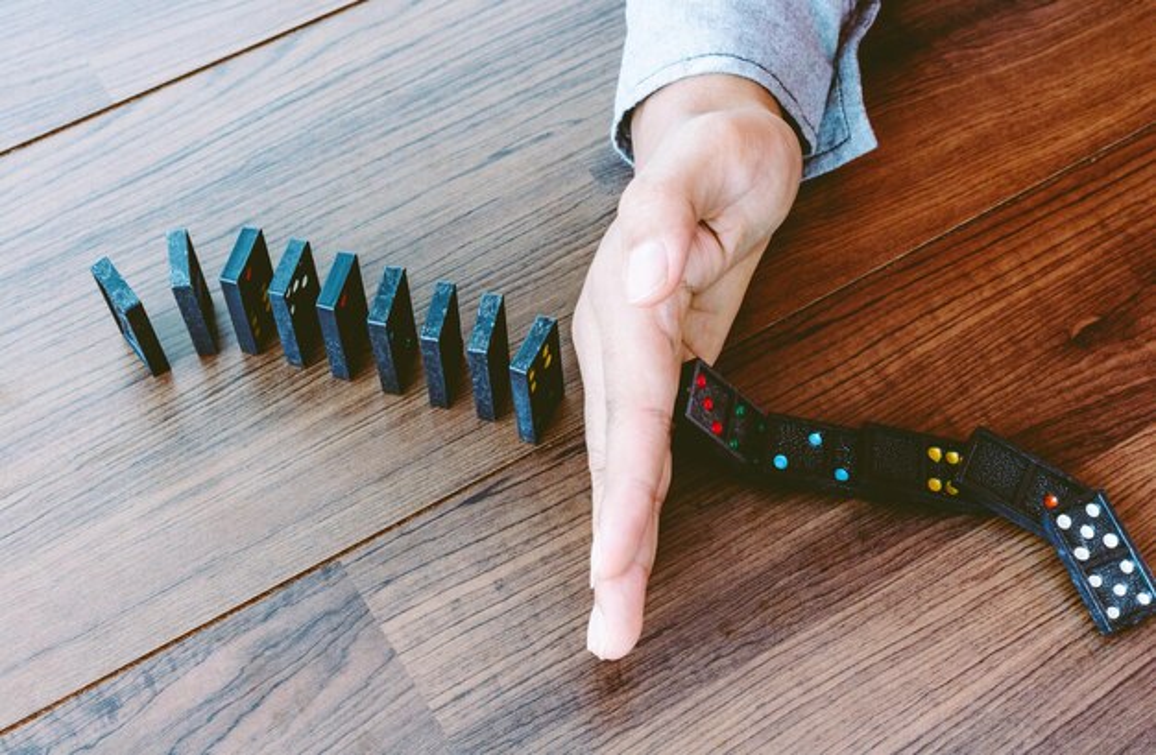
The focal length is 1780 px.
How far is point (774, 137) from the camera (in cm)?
61.6
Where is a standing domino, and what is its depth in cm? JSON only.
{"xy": [191, 292], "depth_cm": 60.2}
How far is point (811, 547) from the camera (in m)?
0.583
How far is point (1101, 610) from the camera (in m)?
0.563
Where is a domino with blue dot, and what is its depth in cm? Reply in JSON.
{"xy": [811, 455], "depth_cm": 58.7}
